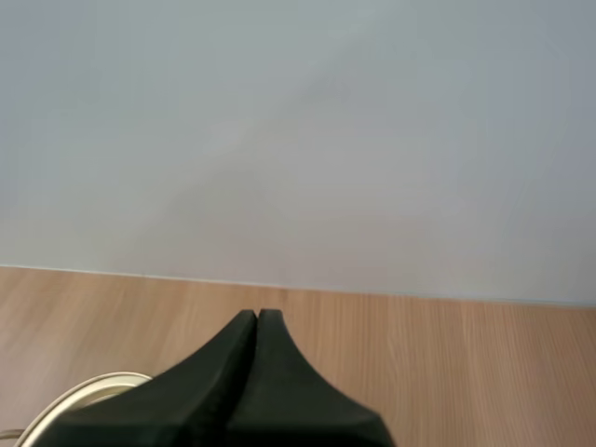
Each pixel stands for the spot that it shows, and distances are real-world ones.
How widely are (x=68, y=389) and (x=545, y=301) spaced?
565mm

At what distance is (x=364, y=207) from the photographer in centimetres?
32.9

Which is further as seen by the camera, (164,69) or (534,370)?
(534,370)

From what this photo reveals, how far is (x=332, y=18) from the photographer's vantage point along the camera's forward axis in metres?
0.207

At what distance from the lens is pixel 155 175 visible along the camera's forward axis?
13.38 inches

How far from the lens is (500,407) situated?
1.140ft

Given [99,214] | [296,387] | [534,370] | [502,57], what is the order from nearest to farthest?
1. [296,387]
2. [502,57]
3. [534,370]
4. [99,214]

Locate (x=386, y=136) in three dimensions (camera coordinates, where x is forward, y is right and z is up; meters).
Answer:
(0.265, 0.063, 0.067)

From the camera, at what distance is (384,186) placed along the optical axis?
305 mm

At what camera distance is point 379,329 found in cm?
41.7

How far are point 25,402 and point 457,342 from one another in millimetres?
507

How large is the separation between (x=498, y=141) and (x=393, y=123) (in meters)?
0.075

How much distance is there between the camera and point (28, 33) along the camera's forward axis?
243 mm

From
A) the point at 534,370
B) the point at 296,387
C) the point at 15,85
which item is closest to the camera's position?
the point at 296,387

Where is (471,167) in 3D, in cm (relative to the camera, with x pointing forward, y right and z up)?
(27.4, 13.1, 4.6)

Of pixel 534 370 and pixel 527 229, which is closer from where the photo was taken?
pixel 527 229

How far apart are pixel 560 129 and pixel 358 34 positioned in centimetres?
15.0

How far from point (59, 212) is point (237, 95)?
0.986 ft

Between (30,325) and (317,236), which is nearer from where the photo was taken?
(317,236)

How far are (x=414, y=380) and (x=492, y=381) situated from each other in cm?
7.6

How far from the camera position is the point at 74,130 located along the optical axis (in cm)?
31.0

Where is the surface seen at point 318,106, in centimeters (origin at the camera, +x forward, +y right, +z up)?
(25.4, 1.3, 8.5)

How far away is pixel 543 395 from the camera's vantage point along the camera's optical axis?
0.348 meters
